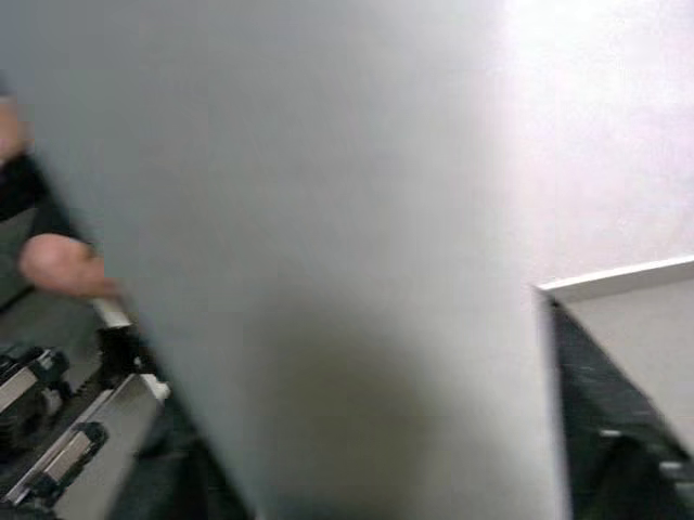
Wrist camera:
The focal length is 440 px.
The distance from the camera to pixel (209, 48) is 72 mm.
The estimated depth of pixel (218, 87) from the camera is 73 mm.
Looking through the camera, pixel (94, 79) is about 73 mm away.
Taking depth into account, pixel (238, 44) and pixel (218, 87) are 8 mm apart.
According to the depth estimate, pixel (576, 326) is 74 mm from the camera.
